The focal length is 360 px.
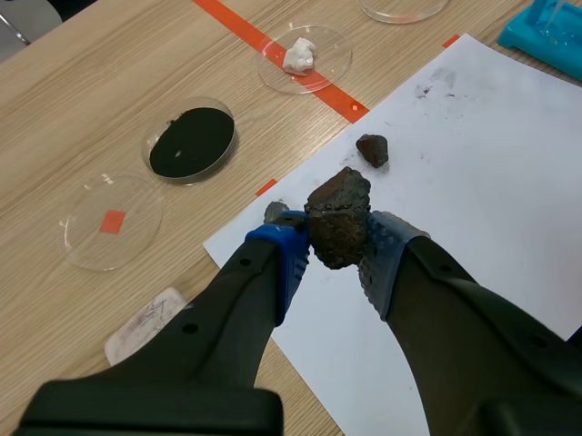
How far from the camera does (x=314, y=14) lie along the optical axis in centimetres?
37.1

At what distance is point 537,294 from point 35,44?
583 millimetres

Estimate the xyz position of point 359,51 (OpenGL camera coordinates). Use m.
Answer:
(0.062, 0.165, -0.337)

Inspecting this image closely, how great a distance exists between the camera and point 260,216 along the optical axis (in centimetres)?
28.1

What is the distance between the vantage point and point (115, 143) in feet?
1.12

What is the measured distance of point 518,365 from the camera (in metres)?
0.07

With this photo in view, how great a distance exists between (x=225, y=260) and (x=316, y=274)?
0.07 m

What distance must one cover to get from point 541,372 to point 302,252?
0.290ft

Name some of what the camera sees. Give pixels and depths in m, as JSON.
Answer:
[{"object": "dark brown rock", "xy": [338, 217], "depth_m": 0.137}, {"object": "small rock", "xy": [372, 150], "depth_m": 0.271}, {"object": "white paper", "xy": [473, 163], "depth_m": 0.268}]

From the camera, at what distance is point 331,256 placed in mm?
147

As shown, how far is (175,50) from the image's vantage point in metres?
0.39

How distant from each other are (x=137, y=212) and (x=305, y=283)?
0.16 metres

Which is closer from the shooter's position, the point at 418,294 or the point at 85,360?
the point at 418,294

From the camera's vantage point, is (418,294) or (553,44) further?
(553,44)

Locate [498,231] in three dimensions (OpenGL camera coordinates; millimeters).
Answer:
(140, -4, -244)

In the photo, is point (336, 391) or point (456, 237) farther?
point (456, 237)

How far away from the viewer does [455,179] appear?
0.27 m

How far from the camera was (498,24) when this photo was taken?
32.2 cm
